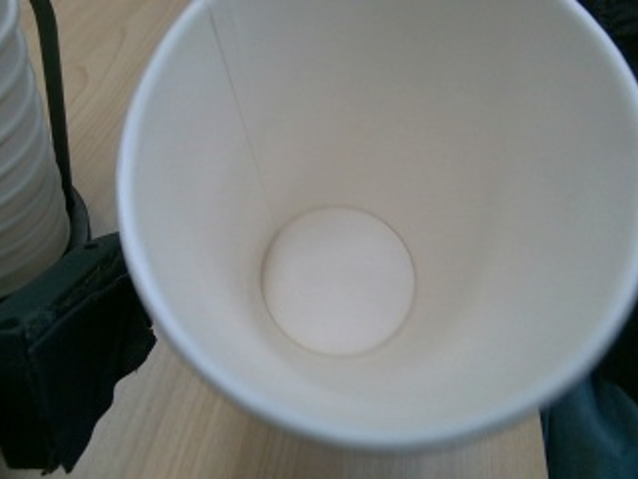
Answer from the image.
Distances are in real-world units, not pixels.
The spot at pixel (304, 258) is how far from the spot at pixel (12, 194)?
Estimated: 4.6 inches.
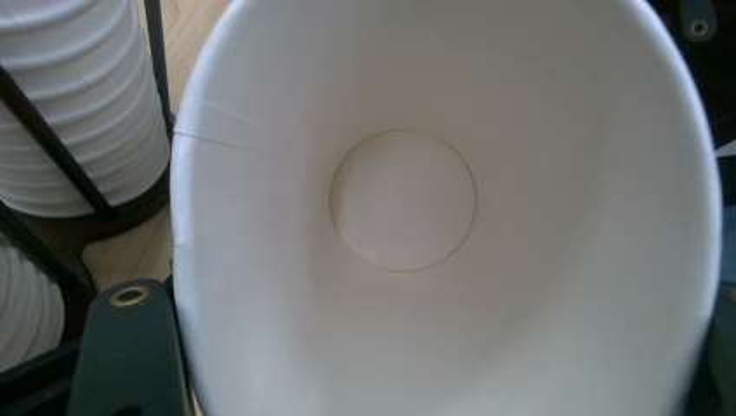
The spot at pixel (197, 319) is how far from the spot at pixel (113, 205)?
Estimated: 6.7 inches.
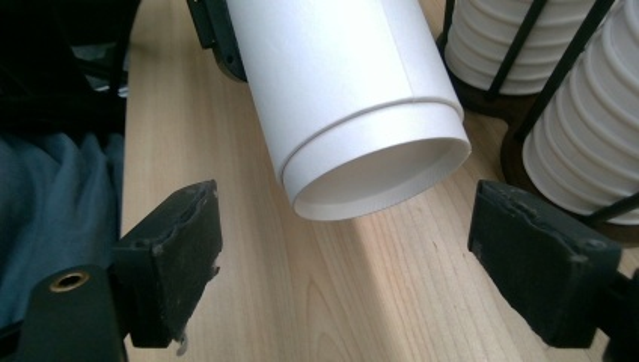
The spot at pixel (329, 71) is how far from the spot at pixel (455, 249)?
Estimated: 6.0 inches.
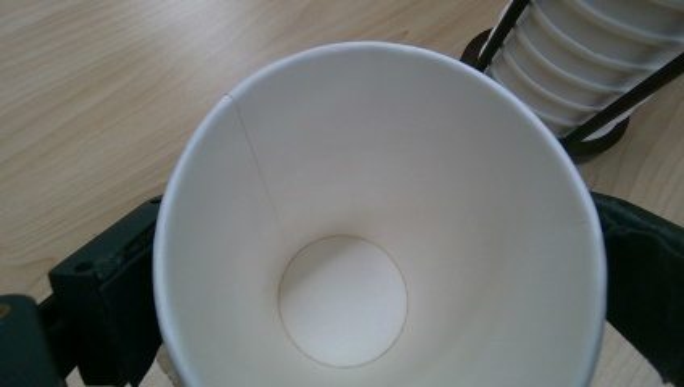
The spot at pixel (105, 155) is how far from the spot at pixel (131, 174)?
Estimated: 0.8 inches.
